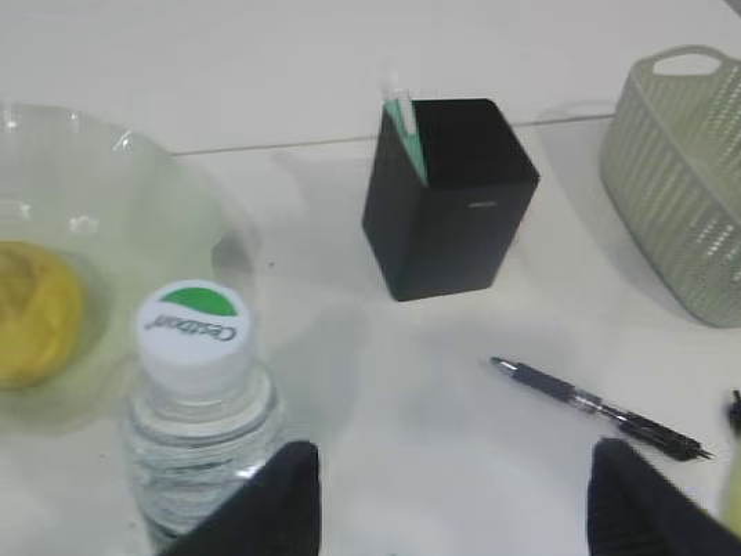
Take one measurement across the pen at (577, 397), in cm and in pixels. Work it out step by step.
Physical span ≈ 13.6 cm
Edge pixels: (495, 358), (700, 457)
Apparent span = sqrt((700 - 495)^2 + (457 - 358)^2) = 228 px
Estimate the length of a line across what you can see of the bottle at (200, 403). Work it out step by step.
Physical span ≈ 4.9 cm
Edge pixels: (123, 431), (270, 379)
Apparent span = sqrt((270 - 123)^2 + (431 - 379)^2) = 156 px
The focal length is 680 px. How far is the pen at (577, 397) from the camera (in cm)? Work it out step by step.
Distance = focal length * physical span / apparent span = 680 * 13.6 / 228 = 40.6 cm
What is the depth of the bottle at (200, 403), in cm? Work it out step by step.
Distance = focal length * physical span / apparent span = 680 * 4.9 / 156 = 21.4 cm
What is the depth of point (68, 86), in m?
0.479
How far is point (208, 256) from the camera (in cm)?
36.4
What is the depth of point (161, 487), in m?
0.231
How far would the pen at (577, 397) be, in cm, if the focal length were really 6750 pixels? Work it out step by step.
Distance = focal length * physical span / apparent span = 6750 * 13.6 / 228 = 402.6 cm
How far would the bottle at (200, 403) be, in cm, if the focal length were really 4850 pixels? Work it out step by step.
Distance = focal length * physical span / apparent span = 4850 * 4.9 / 156 = 152.3 cm
